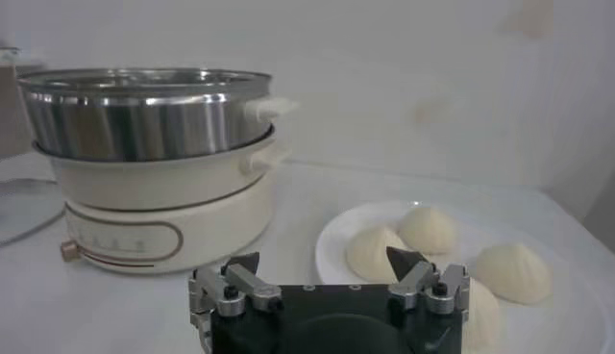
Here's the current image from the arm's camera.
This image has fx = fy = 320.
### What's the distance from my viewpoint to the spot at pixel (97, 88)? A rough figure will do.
29 centimetres

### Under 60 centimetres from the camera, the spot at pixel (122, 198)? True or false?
true

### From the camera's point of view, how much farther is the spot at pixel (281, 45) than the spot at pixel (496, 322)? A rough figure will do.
39 centimetres

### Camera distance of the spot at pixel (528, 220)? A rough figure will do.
54 centimetres

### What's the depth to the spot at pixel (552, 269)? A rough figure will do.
40 centimetres

